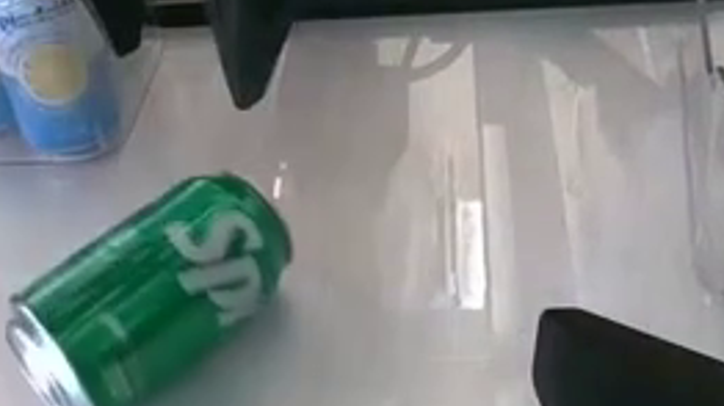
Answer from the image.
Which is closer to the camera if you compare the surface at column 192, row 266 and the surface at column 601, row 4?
the surface at column 192, row 266
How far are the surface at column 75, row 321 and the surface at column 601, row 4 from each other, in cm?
39.9 cm
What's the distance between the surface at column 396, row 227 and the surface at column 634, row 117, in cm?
14.4 cm
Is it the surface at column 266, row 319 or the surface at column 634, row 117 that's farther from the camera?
the surface at column 634, row 117
